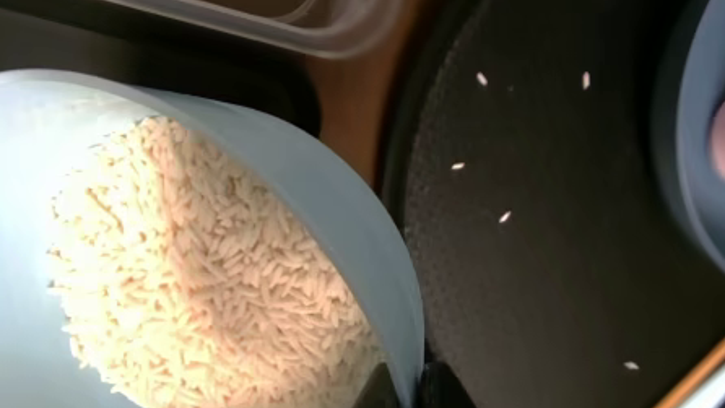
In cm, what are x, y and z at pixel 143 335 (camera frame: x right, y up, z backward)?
(-5.5, -3.4, -14.0)

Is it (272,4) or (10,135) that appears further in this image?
(272,4)

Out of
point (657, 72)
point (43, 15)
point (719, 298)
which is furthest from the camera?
point (719, 298)

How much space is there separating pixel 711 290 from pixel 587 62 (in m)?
0.160

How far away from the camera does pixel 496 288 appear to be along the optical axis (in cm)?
27.2

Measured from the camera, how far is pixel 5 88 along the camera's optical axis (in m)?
0.111

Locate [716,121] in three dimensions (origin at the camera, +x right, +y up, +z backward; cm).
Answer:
(19.2, 4.5, -26.8)

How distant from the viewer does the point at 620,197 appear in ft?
0.897

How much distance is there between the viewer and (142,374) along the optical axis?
0.466ft

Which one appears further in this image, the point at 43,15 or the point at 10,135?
the point at 43,15

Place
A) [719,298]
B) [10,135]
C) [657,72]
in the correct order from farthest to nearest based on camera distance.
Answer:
[719,298]
[657,72]
[10,135]

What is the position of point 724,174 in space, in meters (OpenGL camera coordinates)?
(0.196, 0.016, -0.267)

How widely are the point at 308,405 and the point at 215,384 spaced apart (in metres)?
0.025

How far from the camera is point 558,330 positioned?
0.928 ft

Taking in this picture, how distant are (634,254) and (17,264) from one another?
10.93 inches

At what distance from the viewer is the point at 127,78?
22.9 centimetres

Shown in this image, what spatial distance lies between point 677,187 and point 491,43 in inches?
4.32

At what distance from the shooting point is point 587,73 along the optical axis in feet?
0.842

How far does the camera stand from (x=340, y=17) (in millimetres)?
237

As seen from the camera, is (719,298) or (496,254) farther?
(719,298)

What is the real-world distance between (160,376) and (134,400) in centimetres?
1.0

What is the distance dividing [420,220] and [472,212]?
27 mm

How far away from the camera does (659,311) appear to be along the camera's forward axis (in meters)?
0.292
